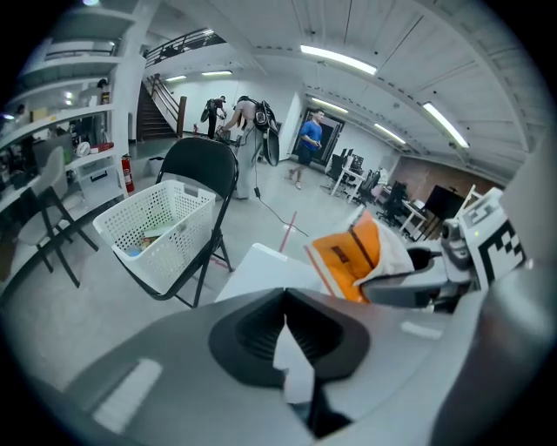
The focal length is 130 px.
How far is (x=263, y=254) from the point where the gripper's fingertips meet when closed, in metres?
0.451

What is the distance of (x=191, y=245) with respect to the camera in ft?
1.272

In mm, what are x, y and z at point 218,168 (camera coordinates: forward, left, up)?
(460, 252, 211)

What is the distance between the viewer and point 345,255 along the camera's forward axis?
13.4cm

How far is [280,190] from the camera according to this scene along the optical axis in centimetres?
236.9

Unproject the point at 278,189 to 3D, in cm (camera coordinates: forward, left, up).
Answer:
(237.0, 8.4, 61.2)

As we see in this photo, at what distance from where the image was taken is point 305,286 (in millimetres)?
479

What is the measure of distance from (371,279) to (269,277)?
15.72 inches

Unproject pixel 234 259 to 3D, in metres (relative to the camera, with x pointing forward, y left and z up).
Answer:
(0.969, 0.374, -0.285)

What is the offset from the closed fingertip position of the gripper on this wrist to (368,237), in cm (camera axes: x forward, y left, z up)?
(1.0, -8.0, 3.8)

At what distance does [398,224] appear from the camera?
10.859ft

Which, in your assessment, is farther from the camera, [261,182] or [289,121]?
[289,121]

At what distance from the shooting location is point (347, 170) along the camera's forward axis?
273.8 centimetres

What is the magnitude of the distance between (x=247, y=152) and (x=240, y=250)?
113.8 cm

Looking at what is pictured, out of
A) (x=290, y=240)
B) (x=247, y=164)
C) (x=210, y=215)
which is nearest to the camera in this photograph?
(x=210, y=215)

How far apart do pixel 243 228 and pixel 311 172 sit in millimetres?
4431

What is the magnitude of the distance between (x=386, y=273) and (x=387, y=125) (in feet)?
17.960

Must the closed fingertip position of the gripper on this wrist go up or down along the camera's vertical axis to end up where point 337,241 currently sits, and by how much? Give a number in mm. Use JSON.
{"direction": "up", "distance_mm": 33}

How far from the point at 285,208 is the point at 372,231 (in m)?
1.767

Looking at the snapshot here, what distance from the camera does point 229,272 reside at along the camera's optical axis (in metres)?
0.861

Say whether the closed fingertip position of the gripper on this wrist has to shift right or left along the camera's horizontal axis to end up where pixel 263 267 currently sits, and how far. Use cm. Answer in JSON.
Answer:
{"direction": "left", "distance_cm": 8.3}

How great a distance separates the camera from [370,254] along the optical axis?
0.387 ft

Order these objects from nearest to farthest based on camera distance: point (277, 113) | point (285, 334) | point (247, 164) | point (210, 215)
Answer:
1. point (285, 334)
2. point (210, 215)
3. point (247, 164)
4. point (277, 113)

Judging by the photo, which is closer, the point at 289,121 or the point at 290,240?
the point at 290,240

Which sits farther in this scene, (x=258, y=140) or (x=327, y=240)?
(x=258, y=140)

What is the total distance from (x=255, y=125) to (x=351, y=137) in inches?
194.24

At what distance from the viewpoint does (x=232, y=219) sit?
52.37 inches
